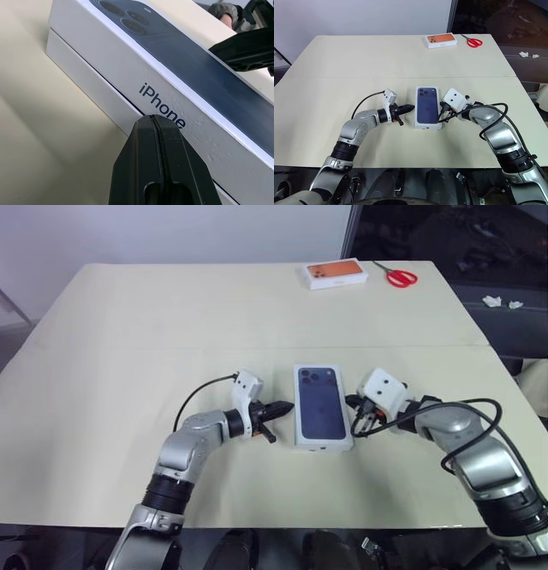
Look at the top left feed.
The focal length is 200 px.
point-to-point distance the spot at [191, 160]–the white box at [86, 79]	7.8 centimetres
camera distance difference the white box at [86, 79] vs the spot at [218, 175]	2.6 centimetres
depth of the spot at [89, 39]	10.5 centimetres
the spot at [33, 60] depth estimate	12.8 centimetres
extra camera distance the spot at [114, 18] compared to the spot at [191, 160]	4.2 centimetres
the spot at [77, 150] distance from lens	9.9 centimetres
